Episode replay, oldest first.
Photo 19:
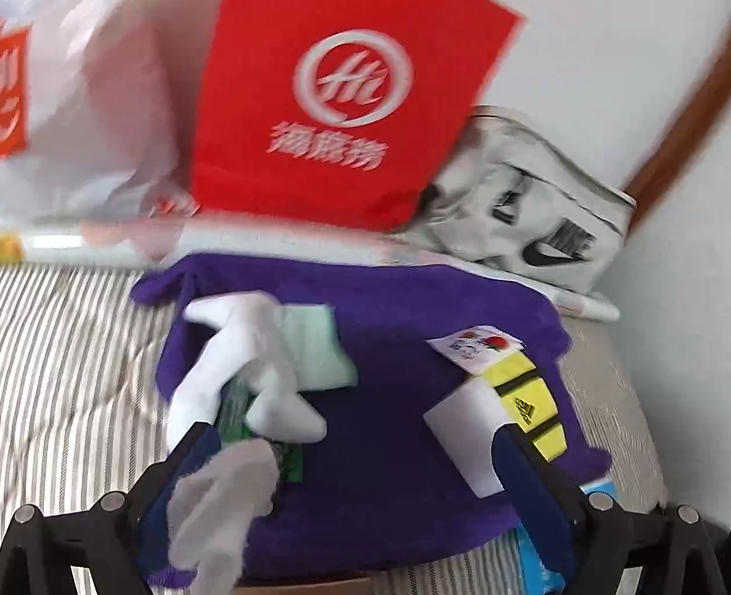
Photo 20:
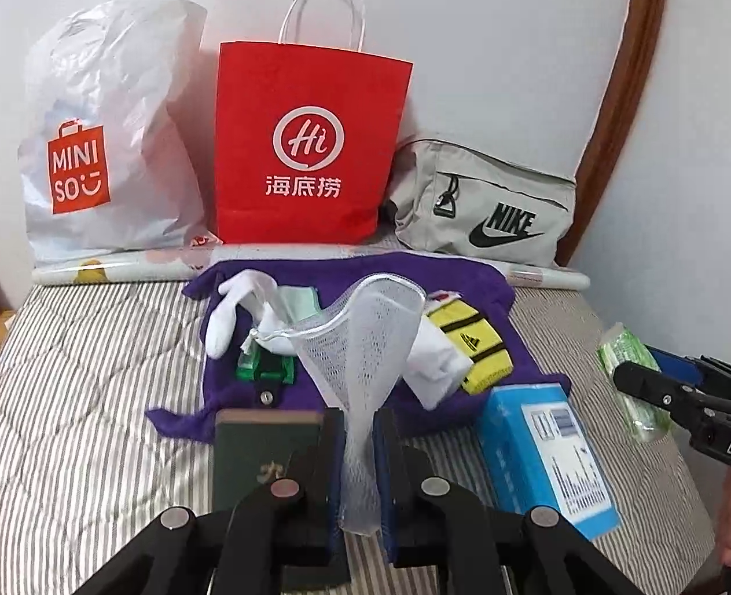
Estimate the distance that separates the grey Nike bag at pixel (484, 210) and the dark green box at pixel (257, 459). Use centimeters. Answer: 44.4 cm
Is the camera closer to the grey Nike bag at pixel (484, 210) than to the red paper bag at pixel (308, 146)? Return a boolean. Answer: False
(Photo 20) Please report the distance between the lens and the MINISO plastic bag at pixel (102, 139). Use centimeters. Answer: 26.8 cm
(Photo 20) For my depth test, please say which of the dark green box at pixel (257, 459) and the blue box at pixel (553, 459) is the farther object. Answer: The blue box
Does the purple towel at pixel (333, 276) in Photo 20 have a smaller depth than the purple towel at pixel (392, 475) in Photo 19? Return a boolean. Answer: False
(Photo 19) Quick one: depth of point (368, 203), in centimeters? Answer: 34.2 cm
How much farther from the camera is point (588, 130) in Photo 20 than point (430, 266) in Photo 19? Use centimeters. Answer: 29.3 cm
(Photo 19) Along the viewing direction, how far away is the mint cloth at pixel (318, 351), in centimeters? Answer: 23.9 cm
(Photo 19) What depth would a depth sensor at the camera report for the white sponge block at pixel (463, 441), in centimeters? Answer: 22.6 cm
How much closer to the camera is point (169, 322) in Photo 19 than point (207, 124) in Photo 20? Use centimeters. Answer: 15.5 cm
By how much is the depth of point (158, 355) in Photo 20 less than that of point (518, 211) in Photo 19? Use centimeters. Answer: 5.3 cm
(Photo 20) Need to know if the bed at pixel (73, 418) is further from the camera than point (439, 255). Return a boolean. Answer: False
